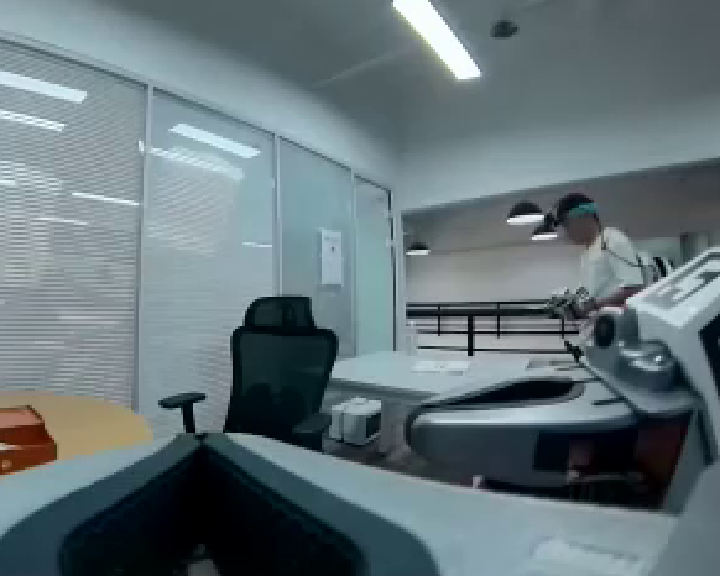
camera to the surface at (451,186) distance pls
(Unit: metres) 4.513 metres
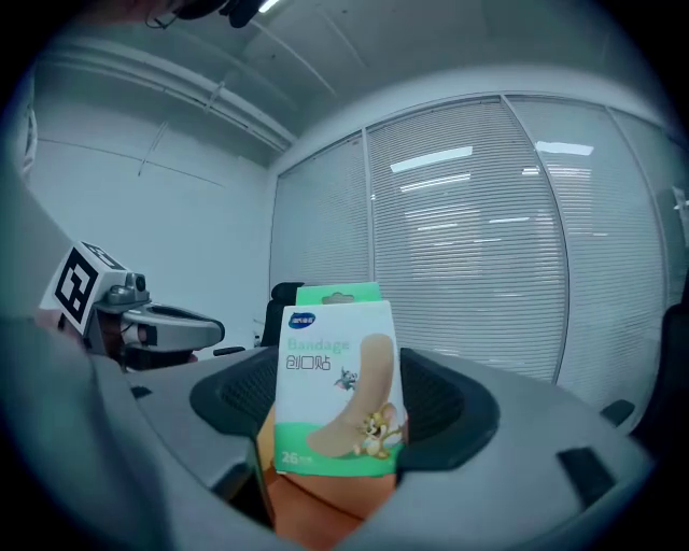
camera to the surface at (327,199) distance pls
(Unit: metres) 1.253 metres
